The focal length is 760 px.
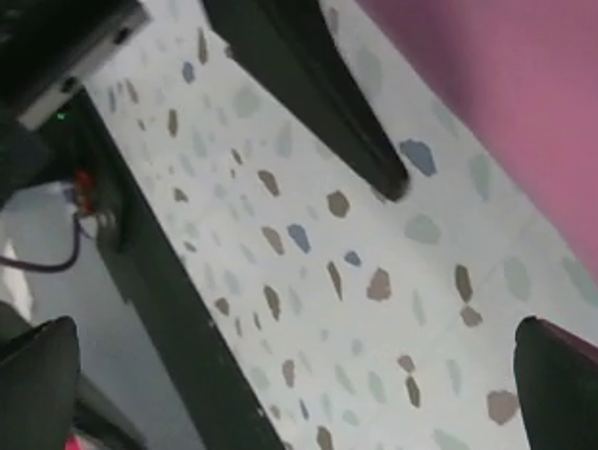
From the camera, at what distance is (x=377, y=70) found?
0.911 feet

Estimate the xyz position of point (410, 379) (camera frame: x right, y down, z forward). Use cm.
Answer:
(4.6, 6.4, 31.3)

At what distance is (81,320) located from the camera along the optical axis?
0.776m

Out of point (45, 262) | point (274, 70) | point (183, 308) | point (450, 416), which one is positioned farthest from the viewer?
point (45, 262)

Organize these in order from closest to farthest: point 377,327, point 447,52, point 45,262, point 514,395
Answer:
point 447,52 < point 514,395 < point 377,327 < point 45,262

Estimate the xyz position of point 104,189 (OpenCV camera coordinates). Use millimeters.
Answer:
(-144, -26, 565)

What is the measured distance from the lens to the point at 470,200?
0.834 ft

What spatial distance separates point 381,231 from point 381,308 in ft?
0.115

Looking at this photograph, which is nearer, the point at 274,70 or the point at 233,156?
the point at 274,70

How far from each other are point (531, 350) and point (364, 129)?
2.67 inches

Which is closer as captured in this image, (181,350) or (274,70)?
(274,70)

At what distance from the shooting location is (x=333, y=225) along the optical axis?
33.0 centimetres

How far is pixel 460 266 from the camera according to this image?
0.876 ft

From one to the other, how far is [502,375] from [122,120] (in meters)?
0.350

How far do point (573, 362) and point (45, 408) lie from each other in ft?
0.289

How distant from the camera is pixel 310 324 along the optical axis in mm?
374

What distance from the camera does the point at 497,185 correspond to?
24.2cm

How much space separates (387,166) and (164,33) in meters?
0.278

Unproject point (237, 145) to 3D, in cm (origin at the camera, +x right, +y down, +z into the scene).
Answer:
(-3.1, -4.1, 38.9)

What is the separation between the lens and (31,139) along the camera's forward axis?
0.643 feet

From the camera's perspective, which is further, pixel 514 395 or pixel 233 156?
pixel 233 156

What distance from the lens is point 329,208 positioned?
1.082ft

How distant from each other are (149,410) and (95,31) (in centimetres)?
49.9
